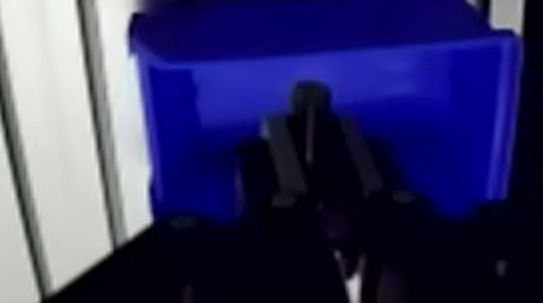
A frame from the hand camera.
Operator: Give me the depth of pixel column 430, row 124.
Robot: Around 16.0 inches.
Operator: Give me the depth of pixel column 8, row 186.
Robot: Around 16.0 inches.
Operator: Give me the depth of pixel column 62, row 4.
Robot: Around 14.0 inches.
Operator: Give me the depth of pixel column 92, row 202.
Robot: Around 16.4 inches.
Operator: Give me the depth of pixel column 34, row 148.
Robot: Around 15.5 inches.
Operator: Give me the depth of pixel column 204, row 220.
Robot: Around 5.2 inches.
